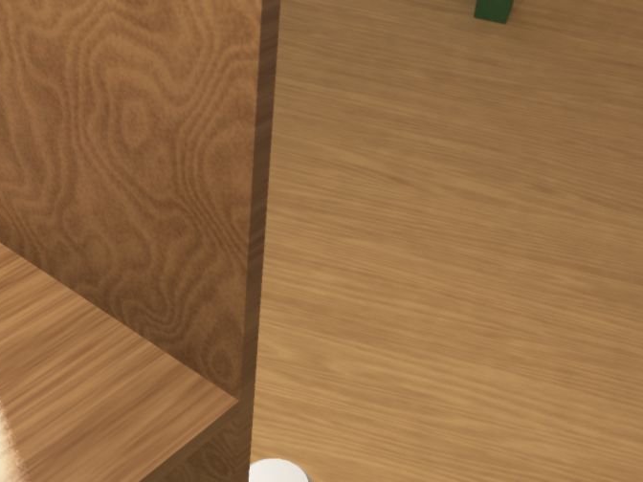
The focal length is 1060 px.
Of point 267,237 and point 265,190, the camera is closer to point 265,190.
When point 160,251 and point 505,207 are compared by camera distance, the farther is point 505,207.
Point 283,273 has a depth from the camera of 2.34 m.
